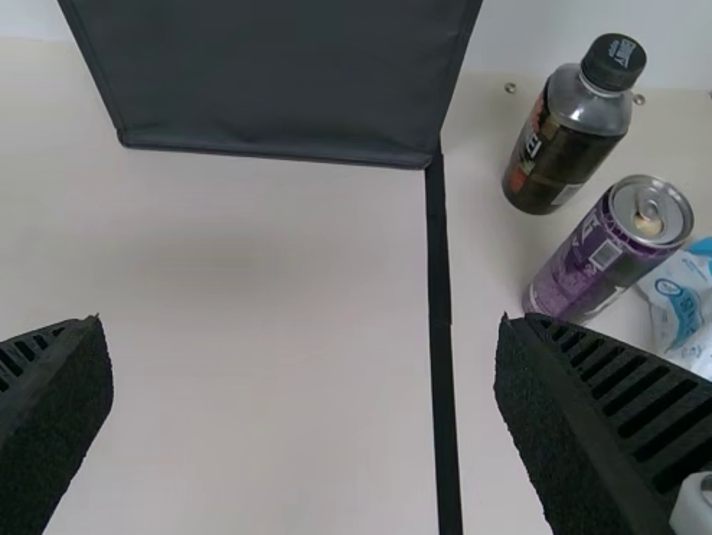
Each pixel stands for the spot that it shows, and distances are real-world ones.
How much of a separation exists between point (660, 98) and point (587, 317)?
326 millimetres

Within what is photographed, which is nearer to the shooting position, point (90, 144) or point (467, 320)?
point (467, 320)

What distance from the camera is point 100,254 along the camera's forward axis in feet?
1.57

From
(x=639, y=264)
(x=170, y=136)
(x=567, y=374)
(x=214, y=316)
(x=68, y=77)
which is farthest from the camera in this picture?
(x=68, y=77)

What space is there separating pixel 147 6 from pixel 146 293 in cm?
21.8

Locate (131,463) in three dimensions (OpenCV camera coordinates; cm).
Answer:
(-16.3, 14.3, 40.1)

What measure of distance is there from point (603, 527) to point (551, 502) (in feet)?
0.06

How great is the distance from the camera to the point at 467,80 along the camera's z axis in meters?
0.62

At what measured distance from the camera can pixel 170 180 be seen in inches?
20.46

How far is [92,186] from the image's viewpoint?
1.671ft

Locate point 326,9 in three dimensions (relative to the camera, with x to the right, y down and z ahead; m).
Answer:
(-0.021, -0.185, 0.413)

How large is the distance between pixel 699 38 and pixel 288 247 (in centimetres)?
46.8

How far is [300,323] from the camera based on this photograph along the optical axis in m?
0.47

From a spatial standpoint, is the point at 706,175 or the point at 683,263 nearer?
the point at 683,263

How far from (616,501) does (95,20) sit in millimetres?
473

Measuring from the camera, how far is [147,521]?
0.38 metres

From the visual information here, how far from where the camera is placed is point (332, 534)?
0.39 m

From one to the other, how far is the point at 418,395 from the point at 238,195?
9.47 inches

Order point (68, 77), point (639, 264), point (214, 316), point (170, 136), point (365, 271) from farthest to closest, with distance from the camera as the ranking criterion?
point (68, 77)
point (170, 136)
point (365, 271)
point (214, 316)
point (639, 264)

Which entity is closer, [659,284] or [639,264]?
[639,264]

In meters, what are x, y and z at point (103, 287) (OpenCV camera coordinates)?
(-0.210, 0.017, 0.464)

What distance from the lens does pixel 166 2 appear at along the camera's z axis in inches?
16.19

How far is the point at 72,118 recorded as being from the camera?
544mm
